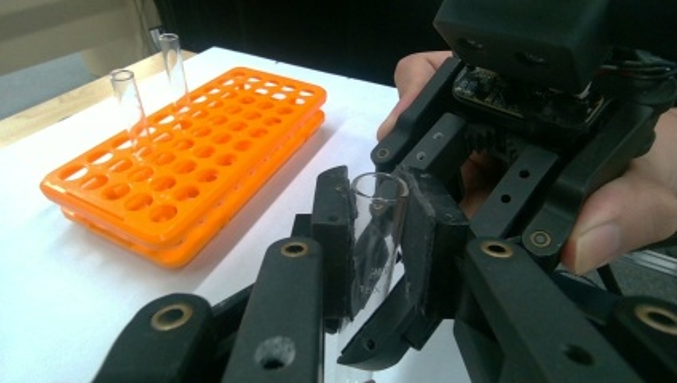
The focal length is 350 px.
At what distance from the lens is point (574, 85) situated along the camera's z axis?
9.4cm

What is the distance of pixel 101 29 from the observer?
1.480m

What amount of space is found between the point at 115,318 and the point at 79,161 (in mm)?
127

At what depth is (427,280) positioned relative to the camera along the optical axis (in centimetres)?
8.2

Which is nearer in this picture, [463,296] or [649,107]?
[463,296]

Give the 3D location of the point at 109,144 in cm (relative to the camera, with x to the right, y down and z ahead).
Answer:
(-19.1, -4.0, 28.7)

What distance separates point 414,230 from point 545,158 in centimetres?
5.3

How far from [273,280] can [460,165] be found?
0.099 meters

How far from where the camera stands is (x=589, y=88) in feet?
0.342

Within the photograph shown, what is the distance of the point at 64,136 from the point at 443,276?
0.444 meters

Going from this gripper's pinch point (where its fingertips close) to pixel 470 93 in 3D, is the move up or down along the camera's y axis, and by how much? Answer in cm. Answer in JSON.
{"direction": "up", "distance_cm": 3.7}

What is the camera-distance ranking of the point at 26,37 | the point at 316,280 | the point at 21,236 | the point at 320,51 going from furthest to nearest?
the point at 26,37
the point at 320,51
the point at 21,236
the point at 316,280

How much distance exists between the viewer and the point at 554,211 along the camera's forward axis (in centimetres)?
9.9

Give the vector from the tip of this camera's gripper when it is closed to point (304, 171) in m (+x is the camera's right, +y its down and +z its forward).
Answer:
(-0.044, -0.022, 0.236)

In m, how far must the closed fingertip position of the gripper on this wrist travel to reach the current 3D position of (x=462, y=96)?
0.052

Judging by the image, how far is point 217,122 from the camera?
33.0 centimetres

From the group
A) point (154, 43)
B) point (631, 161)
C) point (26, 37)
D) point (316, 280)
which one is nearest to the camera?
point (316, 280)

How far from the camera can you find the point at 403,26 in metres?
0.992

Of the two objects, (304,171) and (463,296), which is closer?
(463,296)

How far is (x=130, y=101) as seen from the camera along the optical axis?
0.247 metres

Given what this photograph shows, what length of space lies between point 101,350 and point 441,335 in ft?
0.710

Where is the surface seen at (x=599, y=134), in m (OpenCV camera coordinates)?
(0.076, -0.017, 0.100)

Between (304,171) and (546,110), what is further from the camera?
(304,171)

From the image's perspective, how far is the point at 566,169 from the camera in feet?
0.326

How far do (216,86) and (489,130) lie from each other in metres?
0.322

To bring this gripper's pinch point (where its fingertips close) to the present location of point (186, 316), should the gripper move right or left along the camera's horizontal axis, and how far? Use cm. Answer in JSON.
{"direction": "left", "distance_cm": 3.6}

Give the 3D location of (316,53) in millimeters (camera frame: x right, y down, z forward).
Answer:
(-72, -472, 1181)
